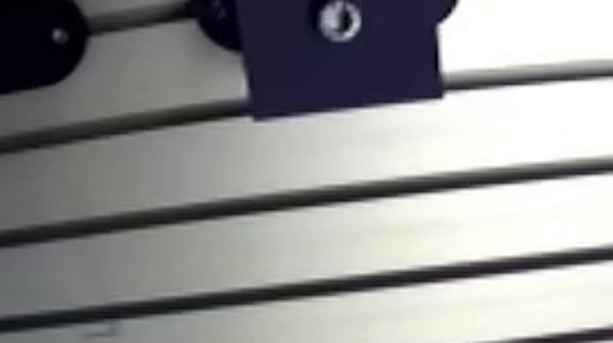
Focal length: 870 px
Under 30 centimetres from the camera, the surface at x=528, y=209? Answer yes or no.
no

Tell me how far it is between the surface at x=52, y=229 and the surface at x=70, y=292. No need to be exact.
3 centimetres

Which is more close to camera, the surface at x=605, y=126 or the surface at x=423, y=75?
the surface at x=423, y=75

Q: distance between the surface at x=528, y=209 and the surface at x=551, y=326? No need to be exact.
7 centimetres

